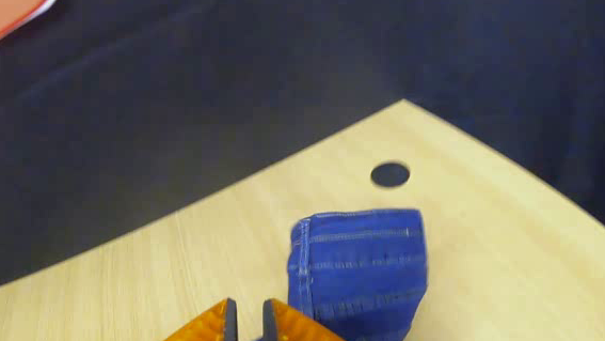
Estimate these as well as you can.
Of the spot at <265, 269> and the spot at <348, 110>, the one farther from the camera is the spot at <348, 110>.
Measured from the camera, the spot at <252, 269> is 0.396 meters away.
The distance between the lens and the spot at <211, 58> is 0.371 meters.
